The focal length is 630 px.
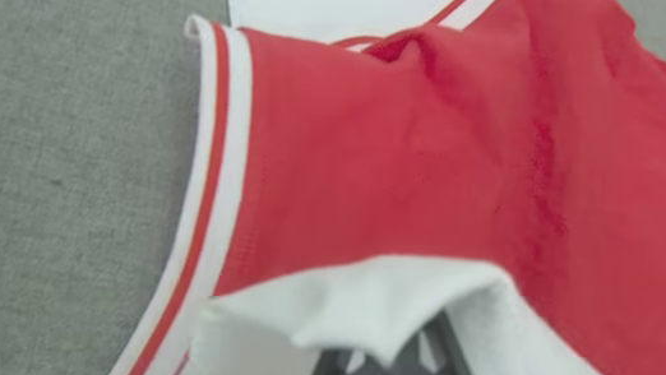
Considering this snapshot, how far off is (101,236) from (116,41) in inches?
2.61

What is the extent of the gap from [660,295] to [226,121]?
7.31 inches

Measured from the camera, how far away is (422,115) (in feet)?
0.686

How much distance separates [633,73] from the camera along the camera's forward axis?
28.4 centimetres

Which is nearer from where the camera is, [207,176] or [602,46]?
[207,176]

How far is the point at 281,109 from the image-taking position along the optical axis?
0.613 ft

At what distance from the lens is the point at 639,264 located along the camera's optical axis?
0.801 feet

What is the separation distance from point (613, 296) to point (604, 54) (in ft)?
0.350

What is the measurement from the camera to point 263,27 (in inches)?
8.84

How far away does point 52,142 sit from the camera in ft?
0.614

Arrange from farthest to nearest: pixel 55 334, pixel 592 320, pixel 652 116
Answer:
1. pixel 652 116
2. pixel 592 320
3. pixel 55 334

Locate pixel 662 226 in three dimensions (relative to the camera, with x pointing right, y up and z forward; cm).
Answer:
(14.2, -1.6, 25.8)

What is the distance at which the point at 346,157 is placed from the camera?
0.194 metres

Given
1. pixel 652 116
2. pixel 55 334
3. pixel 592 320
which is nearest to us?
pixel 55 334

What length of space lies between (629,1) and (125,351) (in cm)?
31.5

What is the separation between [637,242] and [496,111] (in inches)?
3.54

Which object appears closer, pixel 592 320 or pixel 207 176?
pixel 207 176

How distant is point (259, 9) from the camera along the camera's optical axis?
0.228 meters

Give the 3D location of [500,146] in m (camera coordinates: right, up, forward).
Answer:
(0.059, 0.015, 0.219)

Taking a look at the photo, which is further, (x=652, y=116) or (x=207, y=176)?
(x=652, y=116)

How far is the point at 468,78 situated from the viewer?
0.211 metres

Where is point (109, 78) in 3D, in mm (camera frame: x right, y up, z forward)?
(-69, 34, 201)

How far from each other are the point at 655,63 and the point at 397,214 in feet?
0.598
